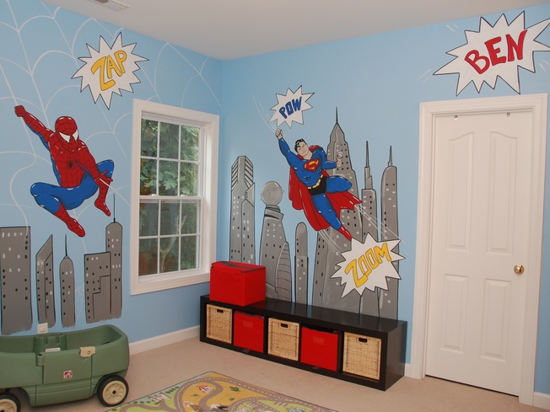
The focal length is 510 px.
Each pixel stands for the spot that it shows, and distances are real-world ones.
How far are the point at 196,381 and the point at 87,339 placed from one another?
0.82 meters

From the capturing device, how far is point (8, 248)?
329cm

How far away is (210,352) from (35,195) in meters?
1.86

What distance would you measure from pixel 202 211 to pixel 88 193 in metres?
1.21

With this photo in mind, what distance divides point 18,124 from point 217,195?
1909mm

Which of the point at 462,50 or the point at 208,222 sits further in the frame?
the point at 208,222

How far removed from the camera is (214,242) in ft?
15.7

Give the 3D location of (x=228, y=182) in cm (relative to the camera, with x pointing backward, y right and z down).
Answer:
(-484, -45, -23)

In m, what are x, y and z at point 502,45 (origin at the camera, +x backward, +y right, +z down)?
(-3.43, 1.52, -1.07)

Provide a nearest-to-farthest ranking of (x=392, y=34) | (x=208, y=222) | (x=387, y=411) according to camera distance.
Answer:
(x=387, y=411)
(x=392, y=34)
(x=208, y=222)

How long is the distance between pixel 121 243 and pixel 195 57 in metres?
1.79

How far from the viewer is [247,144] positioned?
470 cm

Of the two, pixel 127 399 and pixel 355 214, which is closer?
pixel 127 399

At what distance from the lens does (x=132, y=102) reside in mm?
4025

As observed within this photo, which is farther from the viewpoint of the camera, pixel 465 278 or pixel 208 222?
pixel 208 222

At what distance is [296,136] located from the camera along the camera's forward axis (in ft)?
14.4

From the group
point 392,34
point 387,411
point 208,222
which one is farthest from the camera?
point 208,222

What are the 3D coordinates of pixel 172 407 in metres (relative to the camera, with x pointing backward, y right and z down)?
(-3.15, -0.64, 1.26)

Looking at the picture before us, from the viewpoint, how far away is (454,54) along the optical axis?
3.62 metres

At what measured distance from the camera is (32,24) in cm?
337

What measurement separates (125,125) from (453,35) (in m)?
2.54

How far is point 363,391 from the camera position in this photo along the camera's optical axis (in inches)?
138

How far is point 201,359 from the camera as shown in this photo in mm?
4032
